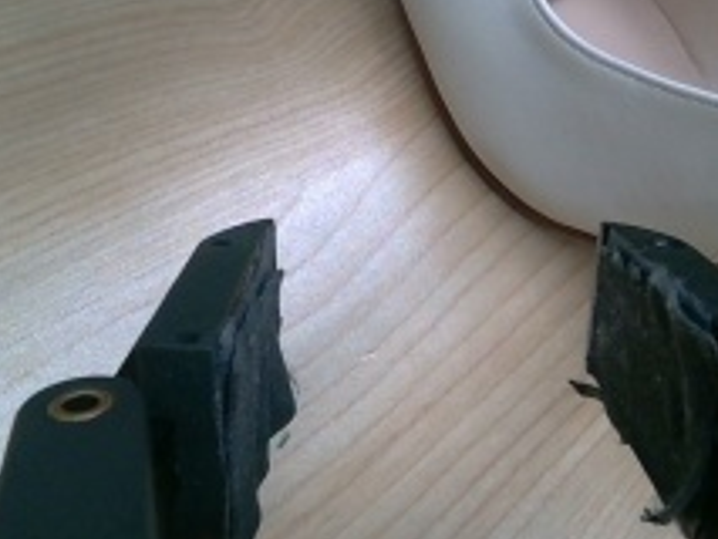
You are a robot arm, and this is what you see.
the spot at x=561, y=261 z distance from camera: 16.8 cm
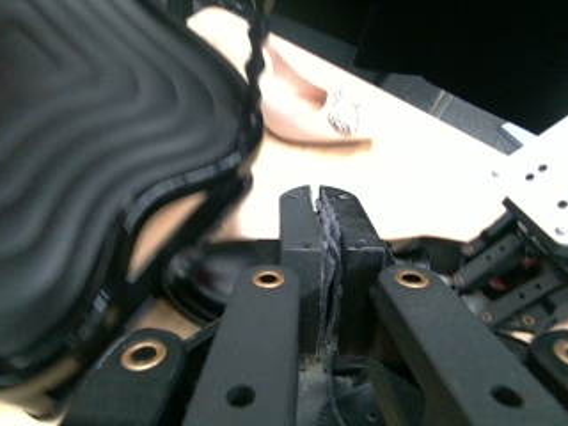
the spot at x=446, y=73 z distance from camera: 108.3 cm
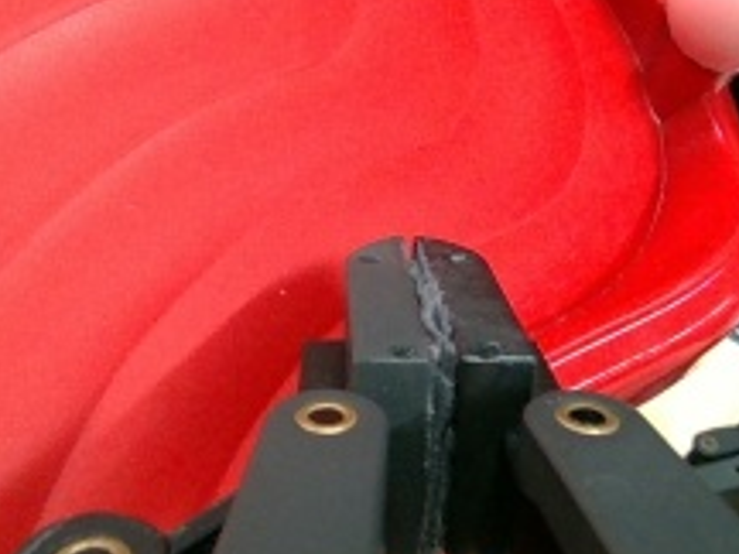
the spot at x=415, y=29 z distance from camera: 14.3 cm
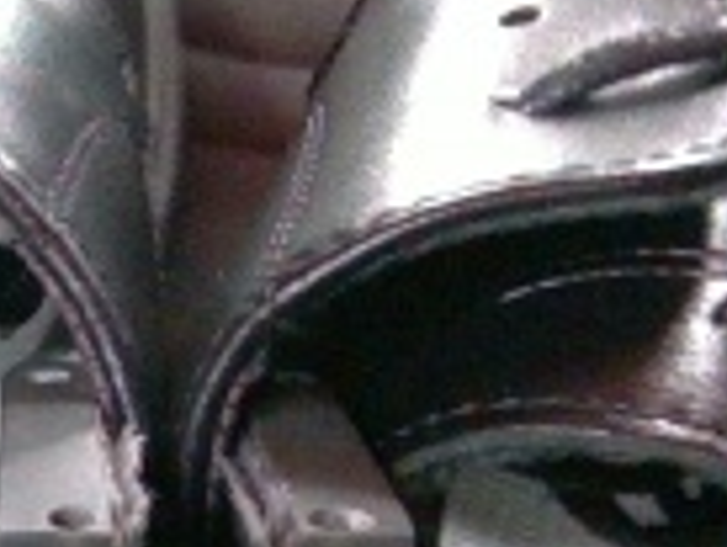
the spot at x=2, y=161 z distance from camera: 8.9 cm
